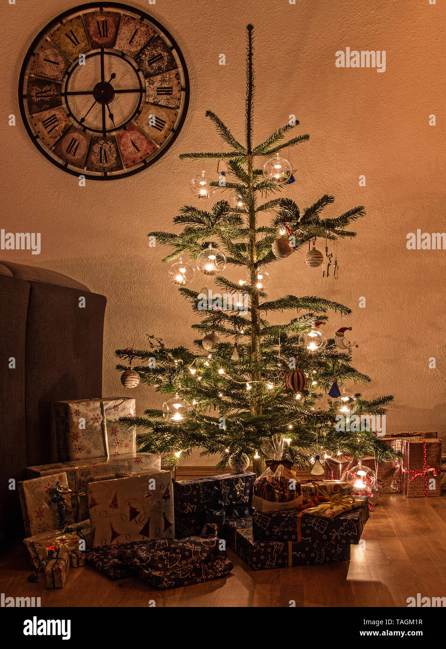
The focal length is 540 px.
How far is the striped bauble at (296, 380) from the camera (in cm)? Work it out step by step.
Edge pixels: (296, 369), (296, 392)
Physical size: about 9.7 cm
Size in pixels = 392 - 369 = 23 px
Distance = focal length * physical size / size in pixels = 540 * 9.7 / 23 = 227.7 cm
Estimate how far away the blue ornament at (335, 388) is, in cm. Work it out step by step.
Edge pixels: (335, 380), (335, 398)
Physical size: about 8.8 cm
Size in pixels = 398 - 380 = 18 px
Distance = focal length * physical size / size in pixels = 540 * 8.8 / 18 = 264.0 cm
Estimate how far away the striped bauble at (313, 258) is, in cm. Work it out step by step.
Edge pixels: (307, 252), (321, 265)
Physical size: about 8.6 cm
Size in pixels = sqrt((321 - 307)^2 + (265 - 252)^2) = 19 px
Distance = focal length * physical size / size in pixels = 540 * 8.6 / 19 = 244.4 cm
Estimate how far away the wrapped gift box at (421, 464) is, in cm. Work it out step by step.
Edge pixels: (421, 438), (421, 497)
Physical size: about 33.4 cm
Size in pixels = 497 - 438 = 59 px
Distance = focal length * physical size / size in pixels = 540 * 33.4 / 59 = 305.7 cm
